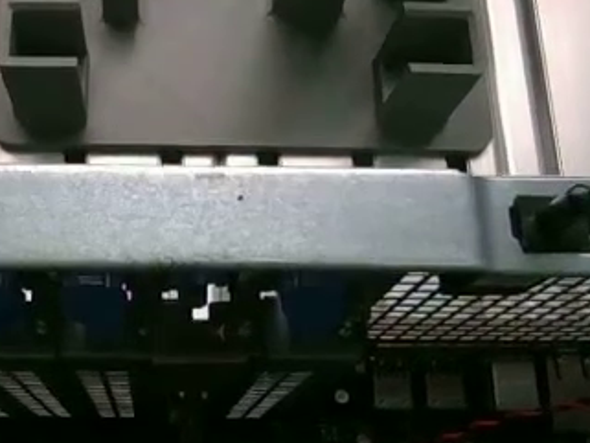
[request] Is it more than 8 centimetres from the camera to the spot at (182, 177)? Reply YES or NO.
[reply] YES
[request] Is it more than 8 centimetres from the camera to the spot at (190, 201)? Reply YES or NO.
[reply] YES
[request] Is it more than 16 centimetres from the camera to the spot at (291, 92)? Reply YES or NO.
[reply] YES
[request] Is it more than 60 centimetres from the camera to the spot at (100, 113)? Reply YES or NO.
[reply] NO
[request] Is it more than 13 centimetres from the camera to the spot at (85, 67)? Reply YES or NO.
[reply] YES
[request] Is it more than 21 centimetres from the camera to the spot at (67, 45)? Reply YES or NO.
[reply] YES
